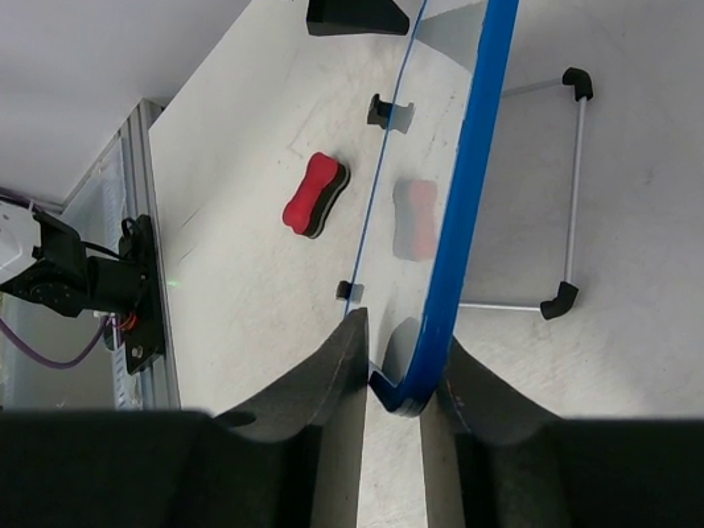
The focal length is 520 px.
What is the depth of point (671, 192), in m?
0.29
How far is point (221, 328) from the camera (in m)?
0.52
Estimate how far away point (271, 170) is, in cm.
52.4
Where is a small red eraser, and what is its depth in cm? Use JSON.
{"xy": [304, 215], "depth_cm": 44.9}
